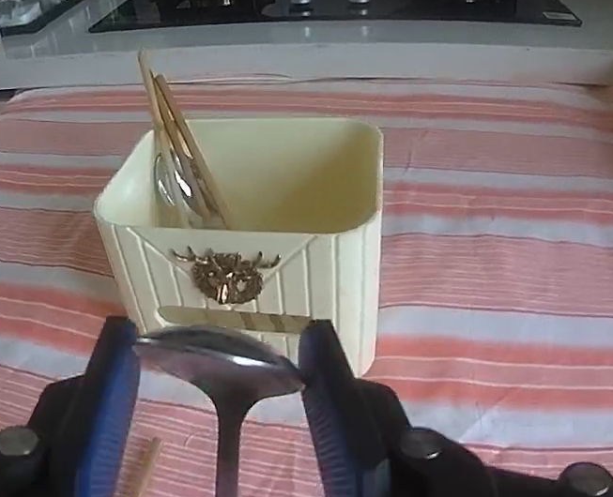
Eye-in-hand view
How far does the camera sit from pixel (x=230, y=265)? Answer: 30.7 centimeters
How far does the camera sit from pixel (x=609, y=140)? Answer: 59.2 centimeters
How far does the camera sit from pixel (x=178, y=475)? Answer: 31.8 centimeters
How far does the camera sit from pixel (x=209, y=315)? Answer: 33.9 centimeters
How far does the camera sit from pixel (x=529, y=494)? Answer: 7.4 centimeters
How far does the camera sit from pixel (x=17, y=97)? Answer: 76.9 centimeters
